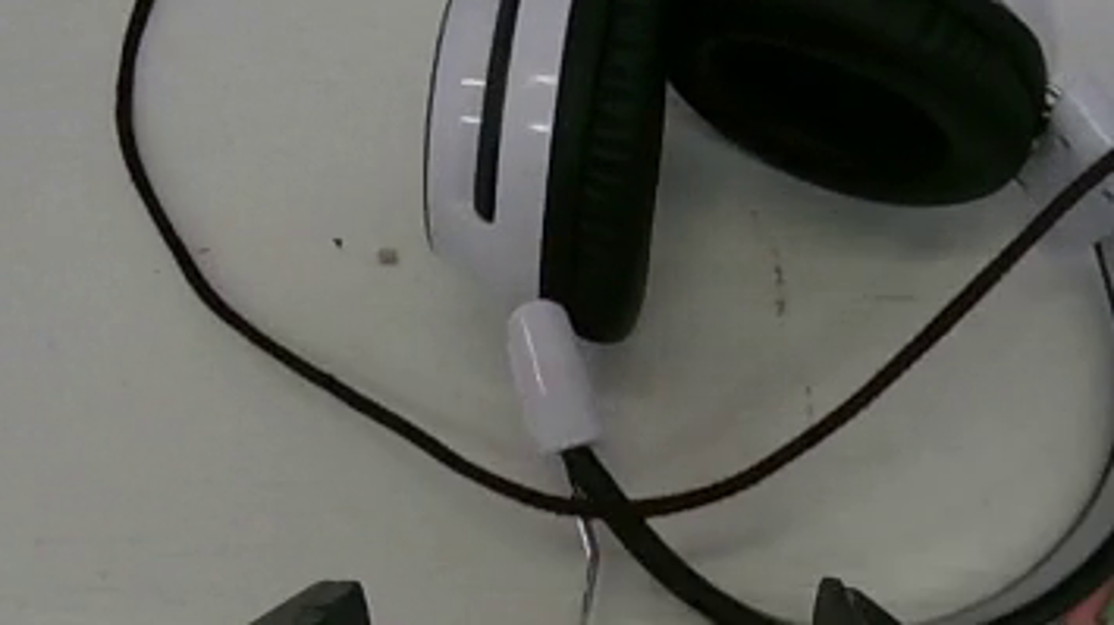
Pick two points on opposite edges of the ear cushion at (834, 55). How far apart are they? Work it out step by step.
Physical size ≈ 8.9 cm
Edge pixels: (668, 0), (1040, 124)
Size in pixels = sqrt((1040 - 668)^2 + (124 - 0)^2) = 392 px
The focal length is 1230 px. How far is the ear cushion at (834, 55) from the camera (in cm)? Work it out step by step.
Depth = focal length * physical size / size in pixels = 1230 * 8.9 / 392 = 27.9 cm
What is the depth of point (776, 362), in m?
0.342
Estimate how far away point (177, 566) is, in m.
0.346
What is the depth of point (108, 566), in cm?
34.8
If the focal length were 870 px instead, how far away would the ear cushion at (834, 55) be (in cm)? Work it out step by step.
Depth = focal length * physical size / size in pixels = 870 * 8.9 / 392 = 19.8 cm
